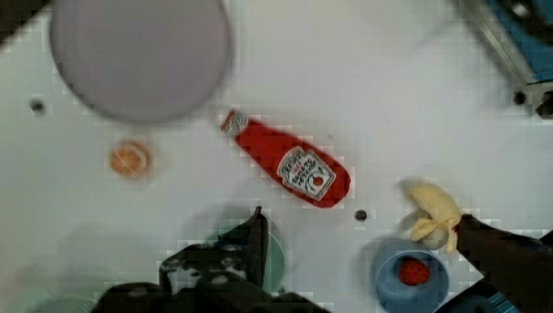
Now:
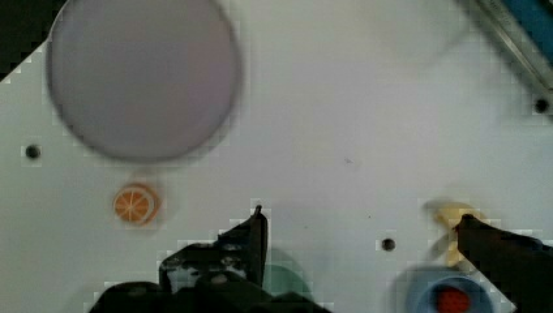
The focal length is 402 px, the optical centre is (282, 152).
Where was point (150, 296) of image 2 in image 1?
on the gripper
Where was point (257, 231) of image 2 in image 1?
on the gripper
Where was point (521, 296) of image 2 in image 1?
on the gripper
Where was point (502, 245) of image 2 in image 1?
on the gripper
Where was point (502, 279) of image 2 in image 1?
on the gripper
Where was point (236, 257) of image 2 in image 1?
on the gripper
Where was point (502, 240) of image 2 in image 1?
on the gripper
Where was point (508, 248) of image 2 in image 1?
on the gripper
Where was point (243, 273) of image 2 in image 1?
on the gripper
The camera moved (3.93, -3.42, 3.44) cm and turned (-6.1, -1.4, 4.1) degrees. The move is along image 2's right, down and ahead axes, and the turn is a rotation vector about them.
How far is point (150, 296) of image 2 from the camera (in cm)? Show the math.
In image 1: it moves with the camera, so can't triangulate
Depth ≈ 9.3 cm
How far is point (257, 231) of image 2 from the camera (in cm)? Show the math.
In image 1: it moves with the camera, so can't triangulate
Depth ≈ 13.6 cm
